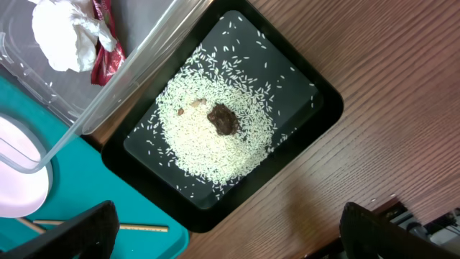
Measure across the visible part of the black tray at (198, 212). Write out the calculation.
Physical size ≈ 27.8 cm
Opposite edges: (142, 193), (290, 45)
Apparent size = √((290 - 142)² + (193 - 45)²) = 209 px
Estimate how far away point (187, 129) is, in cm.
32.5
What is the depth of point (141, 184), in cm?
33.6
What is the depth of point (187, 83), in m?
0.30
